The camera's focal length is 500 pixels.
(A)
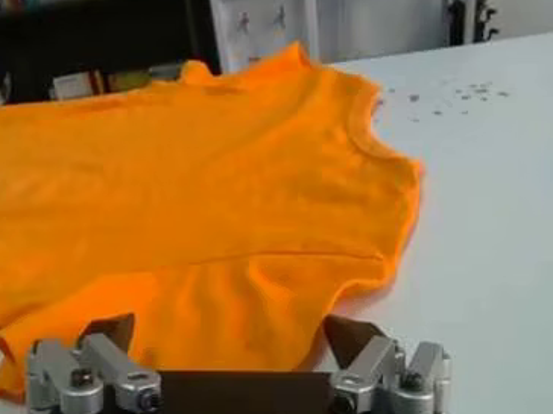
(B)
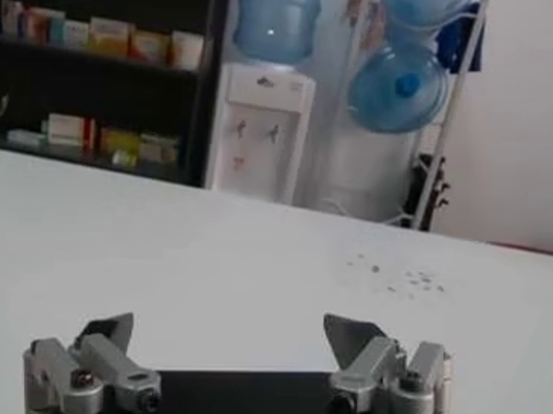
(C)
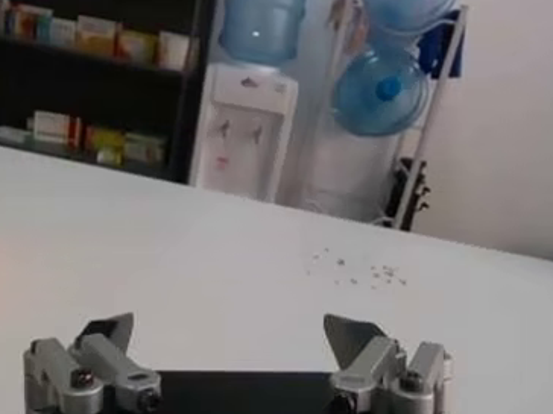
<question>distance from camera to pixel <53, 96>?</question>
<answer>roughly 75.0 inches</answer>
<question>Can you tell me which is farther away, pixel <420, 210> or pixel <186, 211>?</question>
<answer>pixel <420, 210></answer>
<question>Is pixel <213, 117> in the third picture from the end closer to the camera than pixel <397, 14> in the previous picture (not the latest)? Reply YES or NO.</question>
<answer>YES</answer>
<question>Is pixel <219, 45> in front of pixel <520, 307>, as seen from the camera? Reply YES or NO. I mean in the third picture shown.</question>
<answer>NO</answer>
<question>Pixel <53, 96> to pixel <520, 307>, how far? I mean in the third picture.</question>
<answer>roughly 72.7 inches</answer>
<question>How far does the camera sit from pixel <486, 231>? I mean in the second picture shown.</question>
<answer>roughly 83.7 inches</answer>
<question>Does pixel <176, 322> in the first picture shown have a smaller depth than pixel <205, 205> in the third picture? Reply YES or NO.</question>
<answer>YES</answer>
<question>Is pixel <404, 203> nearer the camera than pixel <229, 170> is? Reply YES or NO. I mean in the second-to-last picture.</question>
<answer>NO</answer>
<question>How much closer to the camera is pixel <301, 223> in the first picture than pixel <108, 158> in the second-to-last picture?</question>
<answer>59.2 inches</answer>
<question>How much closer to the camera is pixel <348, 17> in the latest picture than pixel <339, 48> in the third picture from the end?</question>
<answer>11.1 inches</answer>
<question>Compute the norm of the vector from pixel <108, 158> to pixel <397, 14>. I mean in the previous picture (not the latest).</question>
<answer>roughly 42.9 inches</answer>
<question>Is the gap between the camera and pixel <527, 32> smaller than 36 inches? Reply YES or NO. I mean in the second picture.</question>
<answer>NO</answer>
